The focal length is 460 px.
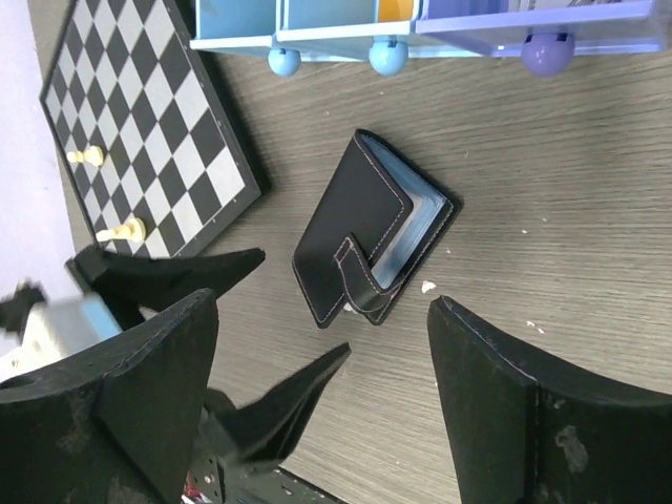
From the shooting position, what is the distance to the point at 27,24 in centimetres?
62.7

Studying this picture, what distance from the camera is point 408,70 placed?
10.18 inches

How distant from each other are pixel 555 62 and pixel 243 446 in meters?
0.20

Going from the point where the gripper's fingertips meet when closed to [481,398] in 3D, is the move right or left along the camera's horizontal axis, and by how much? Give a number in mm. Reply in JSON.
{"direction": "right", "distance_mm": 36}

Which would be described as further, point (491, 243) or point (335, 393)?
point (335, 393)

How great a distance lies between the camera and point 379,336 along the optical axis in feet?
1.02

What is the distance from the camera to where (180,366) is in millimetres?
112

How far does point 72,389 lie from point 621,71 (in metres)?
0.23

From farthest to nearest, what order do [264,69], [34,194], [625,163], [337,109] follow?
[34,194] → [264,69] → [337,109] → [625,163]

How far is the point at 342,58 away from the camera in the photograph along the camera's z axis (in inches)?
11.06

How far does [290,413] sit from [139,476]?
15.3cm

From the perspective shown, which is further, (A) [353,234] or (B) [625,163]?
(A) [353,234]

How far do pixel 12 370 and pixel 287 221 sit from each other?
0.705 feet

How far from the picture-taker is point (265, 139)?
13.67 inches

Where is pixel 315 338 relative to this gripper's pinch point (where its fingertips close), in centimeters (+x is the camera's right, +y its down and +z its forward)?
(-1.1, 5.0, 20.3)

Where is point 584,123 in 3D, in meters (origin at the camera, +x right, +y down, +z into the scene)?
(0.113, -0.059, 0.207)

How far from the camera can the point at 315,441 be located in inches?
14.82

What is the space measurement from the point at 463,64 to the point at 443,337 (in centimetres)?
16.7

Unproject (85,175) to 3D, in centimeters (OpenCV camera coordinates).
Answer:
(-29.6, -9.0, 53.0)

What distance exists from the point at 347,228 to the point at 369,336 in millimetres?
91

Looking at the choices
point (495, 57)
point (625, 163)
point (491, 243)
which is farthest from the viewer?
point (491, 243)

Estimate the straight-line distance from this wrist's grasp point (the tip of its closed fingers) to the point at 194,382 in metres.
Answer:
0.05

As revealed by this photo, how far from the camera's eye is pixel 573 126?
0.21 meters

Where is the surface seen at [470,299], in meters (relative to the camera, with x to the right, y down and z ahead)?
(0.077, 0.027, 0.261)

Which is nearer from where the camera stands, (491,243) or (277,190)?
(491,243)

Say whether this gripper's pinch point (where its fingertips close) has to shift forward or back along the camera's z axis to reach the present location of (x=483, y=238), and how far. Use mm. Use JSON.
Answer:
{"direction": "forward", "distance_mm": 99}

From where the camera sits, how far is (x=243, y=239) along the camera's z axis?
38.8cm
